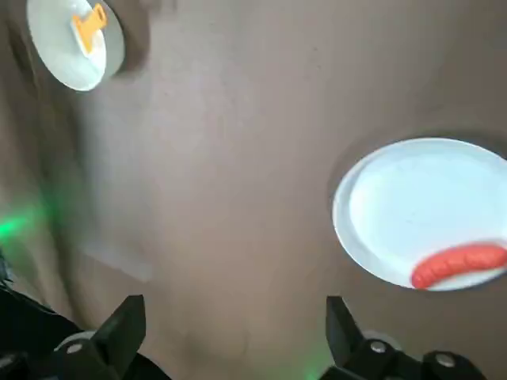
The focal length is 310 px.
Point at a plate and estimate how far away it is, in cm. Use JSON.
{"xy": [420, 207], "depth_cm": 32.6}
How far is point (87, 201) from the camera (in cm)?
56.5
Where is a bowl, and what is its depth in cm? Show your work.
Position in the image: (75, 47)
Edges: (35, 45), (124, 45)
Span in pixels = 124 - 35 = 89 px
Physical span ≈ 11.6 cm
Depth = focal length · physical span / span in pixels = 310 · 11.6 / 89 = 40.4 cm
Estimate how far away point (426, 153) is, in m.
0.30
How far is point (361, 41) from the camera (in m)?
0.28
